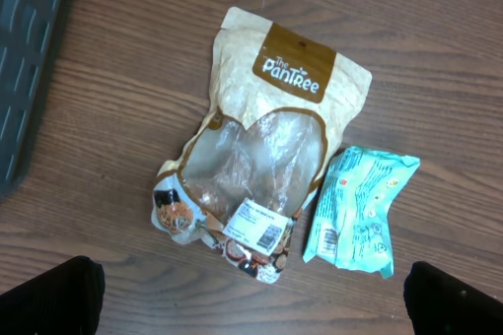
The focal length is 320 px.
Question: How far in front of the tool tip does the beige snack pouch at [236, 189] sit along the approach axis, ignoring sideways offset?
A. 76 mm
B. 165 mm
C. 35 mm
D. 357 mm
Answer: B

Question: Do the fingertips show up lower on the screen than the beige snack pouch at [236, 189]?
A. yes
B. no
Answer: A

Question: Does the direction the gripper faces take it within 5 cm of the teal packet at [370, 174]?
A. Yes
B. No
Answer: B

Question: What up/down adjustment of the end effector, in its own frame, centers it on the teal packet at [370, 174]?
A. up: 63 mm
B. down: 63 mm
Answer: B

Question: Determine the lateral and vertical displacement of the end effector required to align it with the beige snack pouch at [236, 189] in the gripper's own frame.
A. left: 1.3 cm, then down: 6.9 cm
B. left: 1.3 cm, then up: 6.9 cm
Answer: A

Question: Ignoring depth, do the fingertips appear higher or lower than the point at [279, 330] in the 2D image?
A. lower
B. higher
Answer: B

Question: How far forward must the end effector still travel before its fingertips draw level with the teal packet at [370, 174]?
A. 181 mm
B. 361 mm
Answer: A

